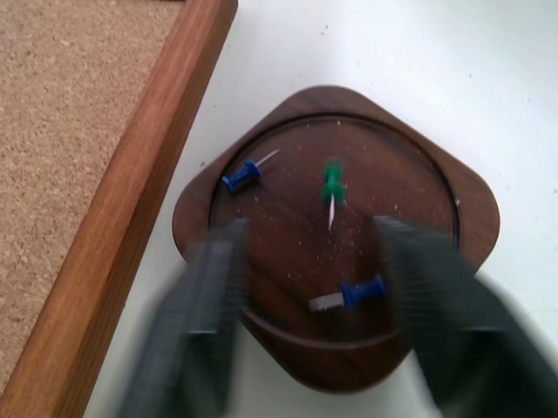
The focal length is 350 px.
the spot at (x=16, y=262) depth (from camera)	0.121m
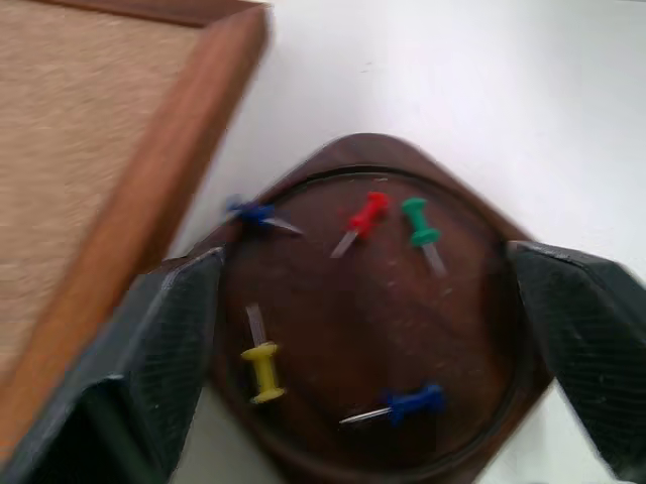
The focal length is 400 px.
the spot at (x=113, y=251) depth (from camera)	0.109m
